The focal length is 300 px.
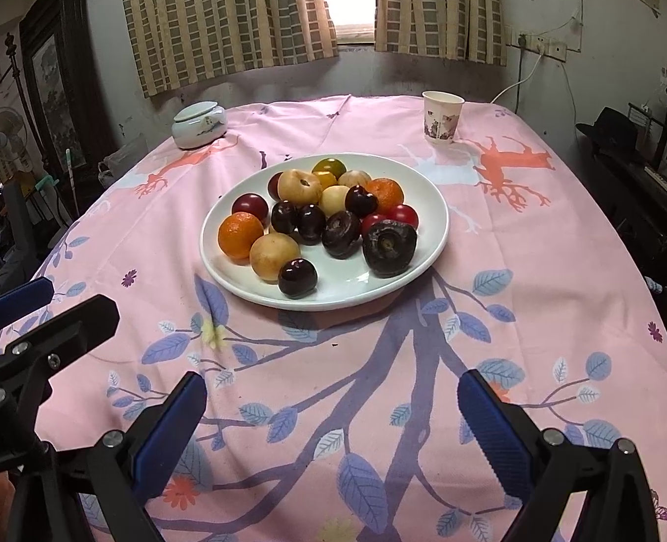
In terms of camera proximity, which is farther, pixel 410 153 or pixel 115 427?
pixel 410 153

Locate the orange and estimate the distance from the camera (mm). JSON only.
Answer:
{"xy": [240, 234], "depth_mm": 273}

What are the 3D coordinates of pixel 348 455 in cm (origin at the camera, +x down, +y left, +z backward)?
(11.8, -1.0, -16.9)

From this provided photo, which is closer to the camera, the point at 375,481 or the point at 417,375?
the point at 375,481

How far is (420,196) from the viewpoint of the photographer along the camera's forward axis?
0.32 metres

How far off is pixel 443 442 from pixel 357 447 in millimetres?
57

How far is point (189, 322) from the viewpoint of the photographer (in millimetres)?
256

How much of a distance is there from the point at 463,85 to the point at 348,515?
129.3cm

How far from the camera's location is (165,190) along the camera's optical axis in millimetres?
460

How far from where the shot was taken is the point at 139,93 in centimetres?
113.5

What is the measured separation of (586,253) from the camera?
250mm

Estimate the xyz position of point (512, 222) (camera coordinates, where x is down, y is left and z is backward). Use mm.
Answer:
(-59, -206, -303)

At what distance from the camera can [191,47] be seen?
0.93 metres

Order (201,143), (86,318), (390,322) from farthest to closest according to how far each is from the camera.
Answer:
(201,143), (390,322), (86,318)

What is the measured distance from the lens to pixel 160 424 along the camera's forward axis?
7.0 centimetres

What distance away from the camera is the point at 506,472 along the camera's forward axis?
6.3cm

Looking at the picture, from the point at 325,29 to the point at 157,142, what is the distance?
3.404 feet

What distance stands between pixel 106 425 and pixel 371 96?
126.8cm
